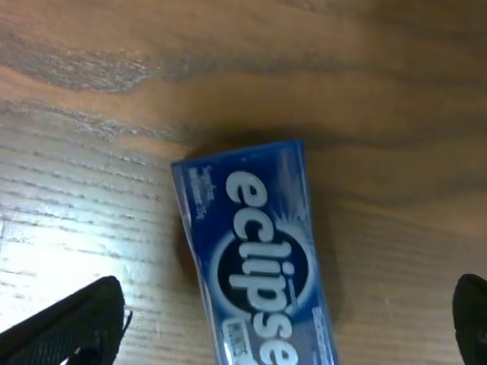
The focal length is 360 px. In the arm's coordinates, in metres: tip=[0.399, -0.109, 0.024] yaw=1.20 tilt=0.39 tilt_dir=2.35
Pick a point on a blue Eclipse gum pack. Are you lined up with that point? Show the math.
Blue Eclipse gum pack: pixel (259, 265)
Where the gripper would land: (275, 287)
Gap right in the image ~ -0.005 m
Gap up in the image ~ 0.007 m
Image right, in the arm's axes = (cos(yaw), sin(yaw)) = (cos(1.20), sin(1.20)) = (0.362, 0.932)
Image up, in the arm's axes = (-sin(yaw), cos(yaw)) = (-0.932, 0.362)
Move = gap right * image right + gap up * image up = -0.005 * (0.362, 0.932) + 0.007 * (-0.932, 0.362) = (-0.008, -0.002) m
New position = tip + move = (0.399, -0.109) + (-0.008, -0.002) = (0.391, -0.111) m
Distance to move = sqrt((-0.008)**2 + (-0.002)**2) = 0.008 m
Lined up (within 0.02 m)? 0.008 < 0.02, so yes
